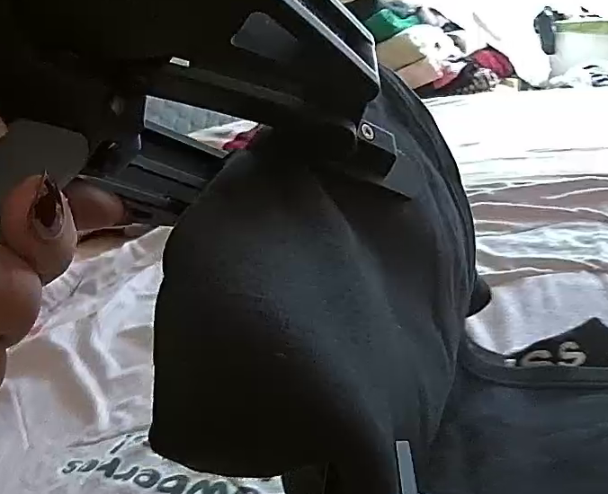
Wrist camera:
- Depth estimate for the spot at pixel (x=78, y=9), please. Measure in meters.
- 0.086 m
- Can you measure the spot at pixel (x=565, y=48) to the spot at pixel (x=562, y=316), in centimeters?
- 259.1 cm
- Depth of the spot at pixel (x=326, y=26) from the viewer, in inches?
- 4.5 in
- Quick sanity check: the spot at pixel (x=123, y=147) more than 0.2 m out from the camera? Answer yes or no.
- No
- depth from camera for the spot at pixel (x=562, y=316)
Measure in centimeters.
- 37.3 cm
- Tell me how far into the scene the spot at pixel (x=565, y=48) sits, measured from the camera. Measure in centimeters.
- 245.0 cm
